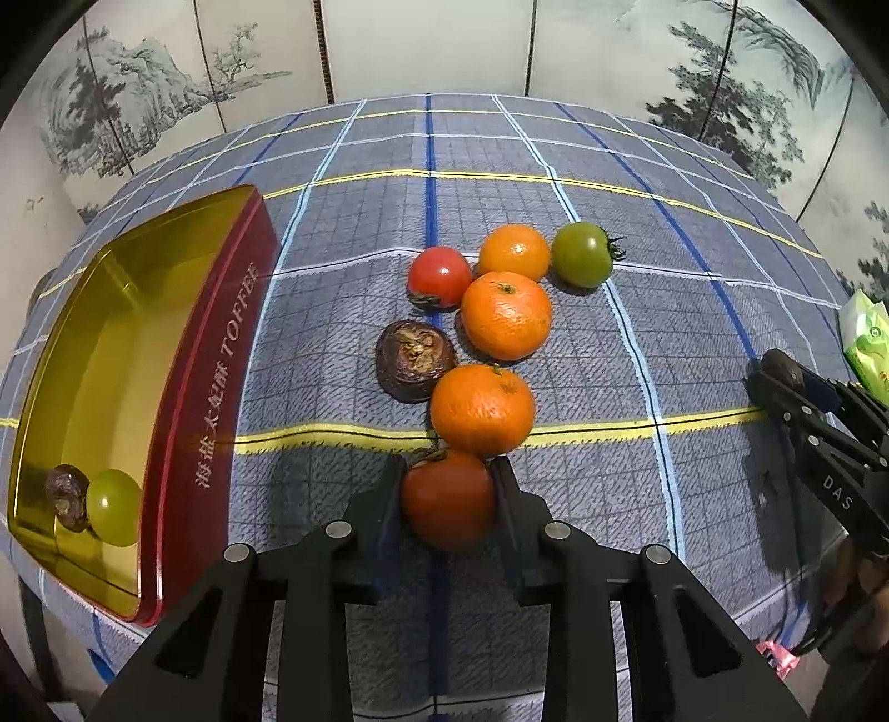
closest between the green tomato at <582, 254> and the dark brown fruit: the dark brown fruit
the red tomato at <448, 500> to the dark brown fruit at <414, 360> dist: 57 mm
the red tomato at <448, 500> - width: 29 mm
